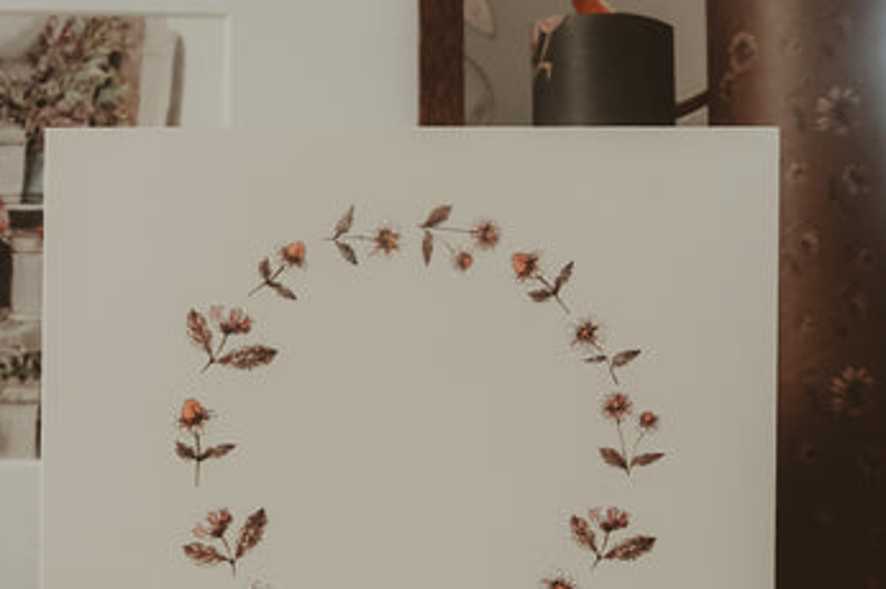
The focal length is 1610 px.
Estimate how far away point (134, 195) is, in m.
0.344
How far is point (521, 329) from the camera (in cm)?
34.8
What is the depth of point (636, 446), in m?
0.350
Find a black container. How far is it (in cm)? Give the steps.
Pixel: (605, 72)
Edge pixels: (533, 78), (672, 65)
Span in the image = √((672 - 533)² + (78 - 65)²) = 140 px
Actual span ≈ 3.3 cm
Distance = focal length · actual span / span in the image = 1610 · 3.3 / 140 = 38.0 cm
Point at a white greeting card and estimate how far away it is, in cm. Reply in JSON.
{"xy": [410, 492], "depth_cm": 34.8}
